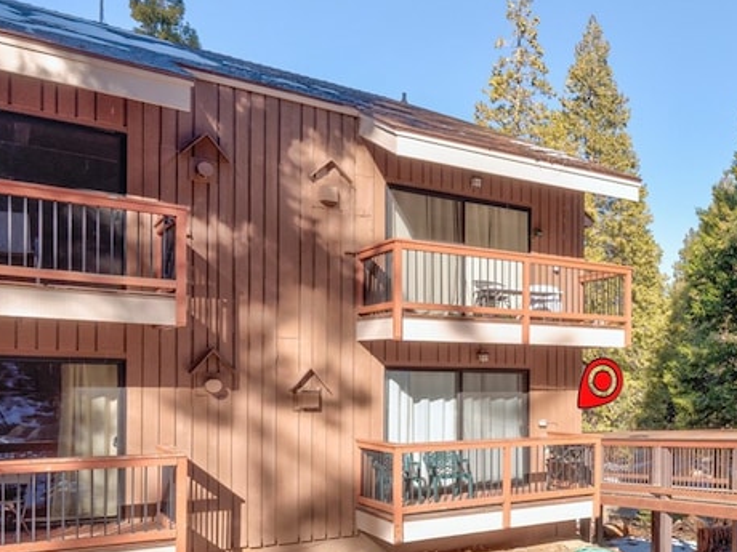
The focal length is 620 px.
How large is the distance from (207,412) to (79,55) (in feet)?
14.7

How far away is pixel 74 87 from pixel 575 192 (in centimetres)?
845

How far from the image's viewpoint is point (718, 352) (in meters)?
17.8

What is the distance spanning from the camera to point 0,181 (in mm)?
6629

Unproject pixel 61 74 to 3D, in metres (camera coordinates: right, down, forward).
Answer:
(-3.40, -2.24, 7.38)

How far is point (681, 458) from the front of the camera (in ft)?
33.0

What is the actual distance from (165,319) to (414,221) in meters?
4.44

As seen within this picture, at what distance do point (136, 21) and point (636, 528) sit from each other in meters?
23.8

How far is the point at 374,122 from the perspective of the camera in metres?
9.60

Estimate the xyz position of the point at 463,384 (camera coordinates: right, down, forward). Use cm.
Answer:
(157, 179, 1008)

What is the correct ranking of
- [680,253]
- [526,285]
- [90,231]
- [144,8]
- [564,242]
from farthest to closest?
1. [680,253]
2. [144,8]
3. [564,242]
4. [526,285]
5. [90,231]

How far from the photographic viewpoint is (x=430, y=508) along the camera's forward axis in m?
8.27

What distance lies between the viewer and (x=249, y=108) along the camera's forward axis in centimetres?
914

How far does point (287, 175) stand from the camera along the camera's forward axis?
9302 mm

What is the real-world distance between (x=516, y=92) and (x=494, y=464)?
1872 cm

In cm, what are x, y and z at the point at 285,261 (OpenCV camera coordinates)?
(-117, -20, 910)

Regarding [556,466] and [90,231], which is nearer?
[90,231]

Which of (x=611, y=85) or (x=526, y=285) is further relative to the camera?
(x=611, y=85)

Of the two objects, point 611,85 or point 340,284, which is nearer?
point 340,284

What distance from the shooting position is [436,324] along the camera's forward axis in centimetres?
893

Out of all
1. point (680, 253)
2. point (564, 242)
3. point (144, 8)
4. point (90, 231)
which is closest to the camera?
point (90, 231)

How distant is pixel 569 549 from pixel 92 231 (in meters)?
8.83

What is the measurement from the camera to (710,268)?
19.0 m
